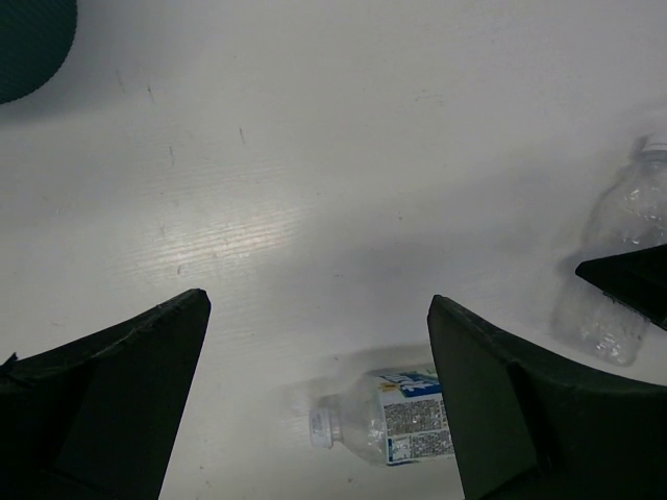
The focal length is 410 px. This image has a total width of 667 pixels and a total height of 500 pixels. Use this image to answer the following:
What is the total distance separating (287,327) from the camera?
1.218 feet

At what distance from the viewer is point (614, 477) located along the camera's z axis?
0.184 feet

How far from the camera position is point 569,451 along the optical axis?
6.2 centimetres

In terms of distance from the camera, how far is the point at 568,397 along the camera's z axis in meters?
0.06

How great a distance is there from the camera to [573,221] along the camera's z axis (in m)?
0.39

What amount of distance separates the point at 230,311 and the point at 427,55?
291mm

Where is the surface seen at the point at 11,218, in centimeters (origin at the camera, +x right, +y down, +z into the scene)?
(-27.8, -3.1, 35.0)

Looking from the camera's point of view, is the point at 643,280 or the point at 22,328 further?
the point at 22,328

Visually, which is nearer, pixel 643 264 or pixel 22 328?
pixel 643 264

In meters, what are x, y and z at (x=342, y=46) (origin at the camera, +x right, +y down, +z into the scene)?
(0.008, -0.185, 0.362)

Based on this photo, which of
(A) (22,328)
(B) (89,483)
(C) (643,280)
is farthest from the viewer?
(A) (22,328)

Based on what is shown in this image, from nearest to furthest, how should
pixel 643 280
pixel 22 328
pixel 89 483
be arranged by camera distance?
pixel 89 483, pixel 643 280, pixel 22 328

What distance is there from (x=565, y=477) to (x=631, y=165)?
42.1 cm

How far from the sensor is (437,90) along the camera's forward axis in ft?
1.21

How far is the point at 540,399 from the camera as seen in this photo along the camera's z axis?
0.07m

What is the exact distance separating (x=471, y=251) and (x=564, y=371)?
31.4 centimetres

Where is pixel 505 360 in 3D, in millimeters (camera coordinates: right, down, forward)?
(36, 22, 84)

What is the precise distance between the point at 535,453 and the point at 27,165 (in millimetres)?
423

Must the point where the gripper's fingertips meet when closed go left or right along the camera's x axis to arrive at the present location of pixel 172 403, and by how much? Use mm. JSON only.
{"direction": "left", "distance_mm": 41}

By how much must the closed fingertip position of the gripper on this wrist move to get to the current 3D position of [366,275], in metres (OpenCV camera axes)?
(0.036, 0.003, 0.225)

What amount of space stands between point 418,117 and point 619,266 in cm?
20.6

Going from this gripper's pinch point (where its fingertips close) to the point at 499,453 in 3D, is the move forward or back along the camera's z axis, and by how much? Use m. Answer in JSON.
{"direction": "back", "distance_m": 0.064}

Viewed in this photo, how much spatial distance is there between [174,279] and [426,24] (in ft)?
1.05

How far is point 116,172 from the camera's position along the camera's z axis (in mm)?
354

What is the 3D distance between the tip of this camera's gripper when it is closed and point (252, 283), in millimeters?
228

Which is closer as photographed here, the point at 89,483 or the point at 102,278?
the point at 89,483

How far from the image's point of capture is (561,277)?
15.24 inches
